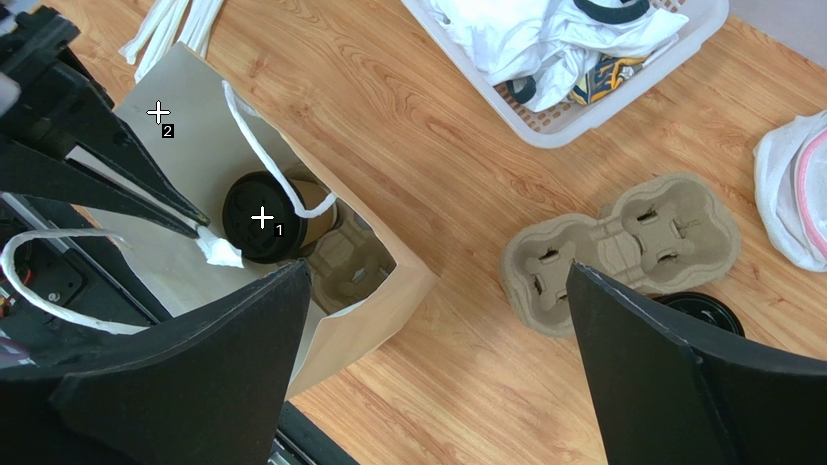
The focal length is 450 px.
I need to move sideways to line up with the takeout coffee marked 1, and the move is 166 mm left.
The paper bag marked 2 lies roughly 274 mm from the fingertips.
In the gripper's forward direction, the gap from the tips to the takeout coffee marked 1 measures 186 mm.
